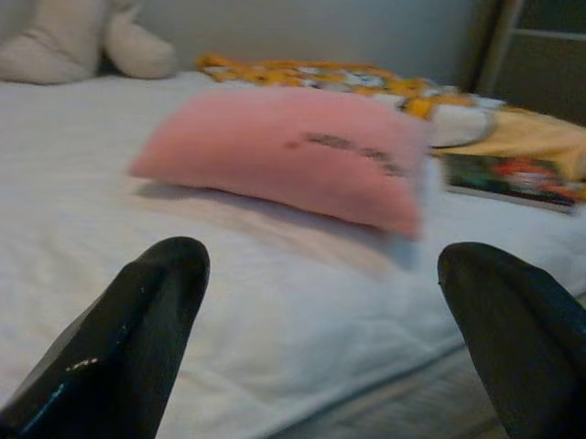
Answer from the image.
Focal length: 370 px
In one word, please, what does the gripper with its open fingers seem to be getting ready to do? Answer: Grasping
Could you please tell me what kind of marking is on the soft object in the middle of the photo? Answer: Dark, blurry lettering
In terms of distance to the camera, which is greater: pixel (149, 147) or pixel (309, 331)? Answer: pixel (149, 147)
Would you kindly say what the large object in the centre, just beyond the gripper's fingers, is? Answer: It is a pink pillow.
Figure out whether pixel (533, 422) or pixel (276, 317) is nearer the camera. Answer: pixel (533, 422)
what is distance of the pillow at (283, 150) to the camera
Measure in centimetres. Leave out the unit. Answer: 43.2
